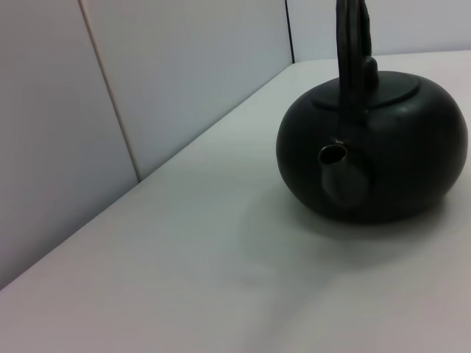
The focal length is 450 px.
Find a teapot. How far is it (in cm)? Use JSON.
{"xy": [375, 147], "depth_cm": 27.8}
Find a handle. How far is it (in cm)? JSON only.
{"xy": [352, 44], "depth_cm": 27.4}
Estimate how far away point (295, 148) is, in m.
0.311
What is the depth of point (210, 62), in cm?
55.1
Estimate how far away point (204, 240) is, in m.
0.347
